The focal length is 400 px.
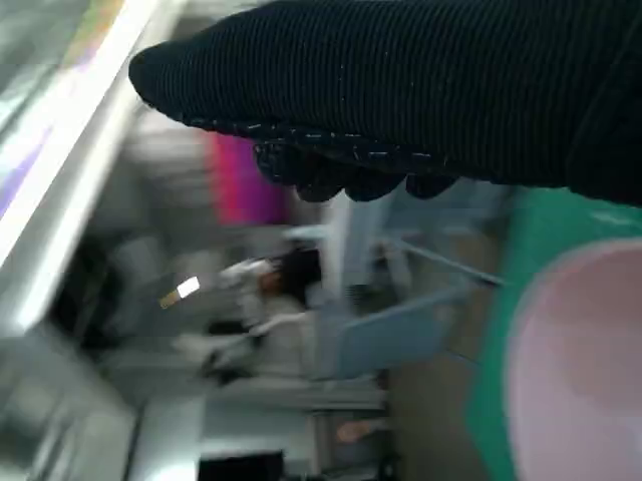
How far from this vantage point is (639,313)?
0.694ft

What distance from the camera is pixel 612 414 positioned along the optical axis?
23.7cm

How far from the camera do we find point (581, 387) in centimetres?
24.2

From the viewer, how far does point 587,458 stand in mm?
235

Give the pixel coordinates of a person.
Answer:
(272, 302)

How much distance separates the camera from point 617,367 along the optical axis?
0.755 feet

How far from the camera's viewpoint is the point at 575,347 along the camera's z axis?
0.237m

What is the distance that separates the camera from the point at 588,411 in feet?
0.791
